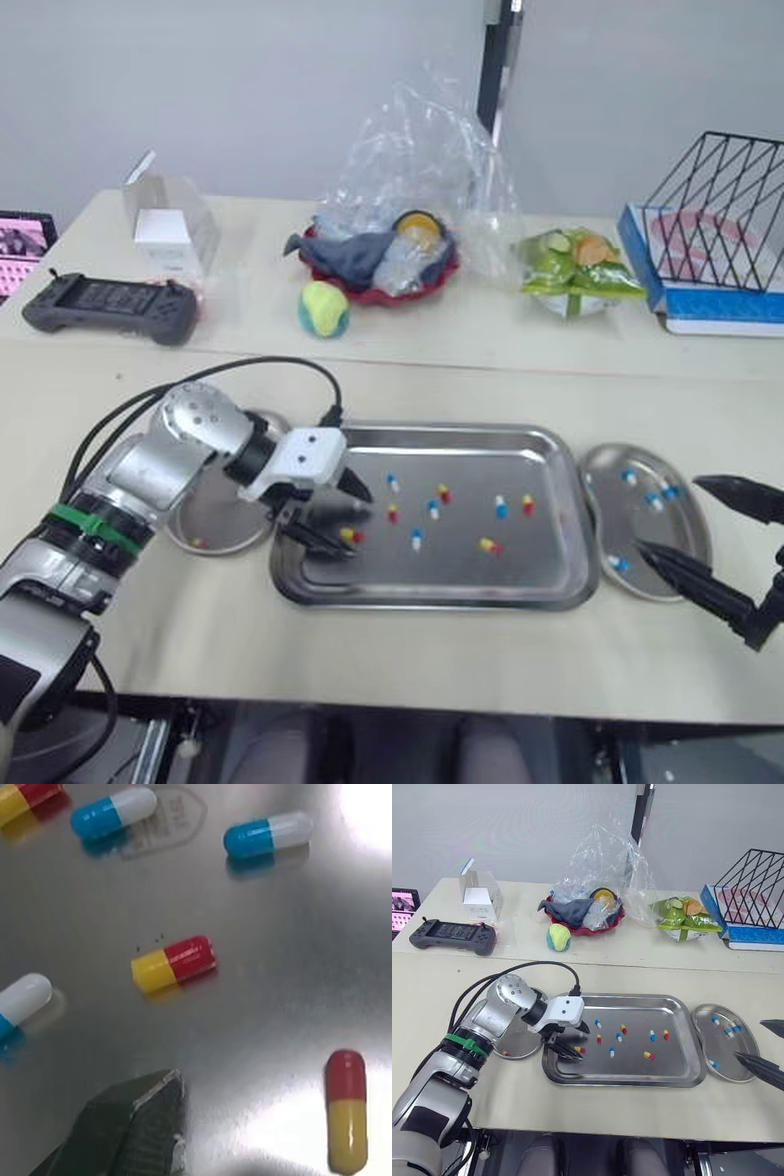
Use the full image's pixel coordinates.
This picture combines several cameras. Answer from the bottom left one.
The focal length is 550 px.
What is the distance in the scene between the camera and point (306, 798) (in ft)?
0.440

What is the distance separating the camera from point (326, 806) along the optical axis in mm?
132

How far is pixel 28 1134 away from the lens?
0.358 feet

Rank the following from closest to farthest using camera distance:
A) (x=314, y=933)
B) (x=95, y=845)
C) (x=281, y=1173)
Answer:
(x=281, y=1173)
(x=314, y=933)
(x=95, y=845)

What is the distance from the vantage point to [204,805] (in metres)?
0.138

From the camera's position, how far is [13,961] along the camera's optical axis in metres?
0.128

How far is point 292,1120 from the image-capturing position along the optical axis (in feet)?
0.335

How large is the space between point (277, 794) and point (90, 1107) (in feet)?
0.287

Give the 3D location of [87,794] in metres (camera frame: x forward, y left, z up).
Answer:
(0.146, 0.026, 0.045)

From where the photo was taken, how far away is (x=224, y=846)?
12.8 centimetres

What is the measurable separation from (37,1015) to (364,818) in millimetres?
85

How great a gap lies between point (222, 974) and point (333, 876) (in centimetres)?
3.4

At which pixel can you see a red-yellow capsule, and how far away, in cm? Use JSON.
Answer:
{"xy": [346, 1112], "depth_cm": 9.8}

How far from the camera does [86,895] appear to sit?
0.435ft

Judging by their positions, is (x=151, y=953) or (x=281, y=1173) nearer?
(x=281, y=1173)

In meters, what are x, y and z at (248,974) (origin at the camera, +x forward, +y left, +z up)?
(0.117, -0.011, 0.001)

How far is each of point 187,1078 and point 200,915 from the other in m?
0.037

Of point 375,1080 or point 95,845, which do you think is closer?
point 375,1080
